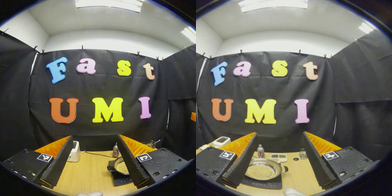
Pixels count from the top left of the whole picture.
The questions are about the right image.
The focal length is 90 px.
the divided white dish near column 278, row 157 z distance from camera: 66.1 cm
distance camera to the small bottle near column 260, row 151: 59.4 cm
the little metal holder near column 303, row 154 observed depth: 65.4 cm
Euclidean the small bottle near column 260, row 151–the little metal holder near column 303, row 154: 39.0 cm
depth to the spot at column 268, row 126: 84.6 cm
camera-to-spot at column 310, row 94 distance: 95.8 cm
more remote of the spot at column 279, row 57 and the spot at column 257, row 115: the spot at column 279, row 57
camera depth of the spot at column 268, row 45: 110.8 cm
